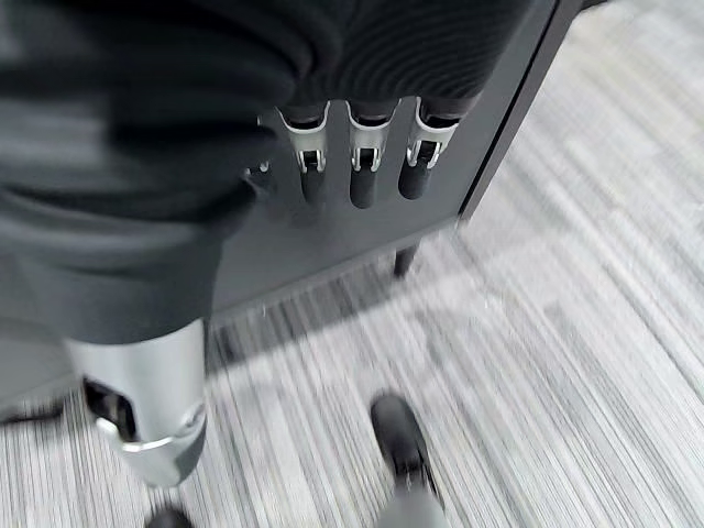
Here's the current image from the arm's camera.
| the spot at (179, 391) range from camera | 76 mm. |
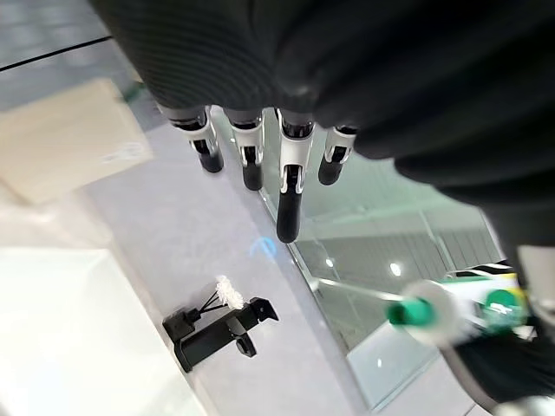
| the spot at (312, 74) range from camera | 58 mm. |
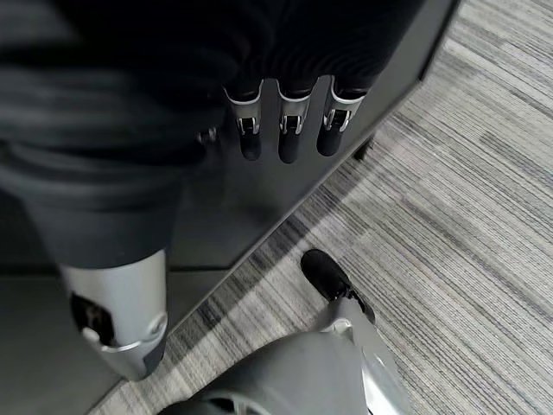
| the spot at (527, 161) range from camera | 568 mm. |
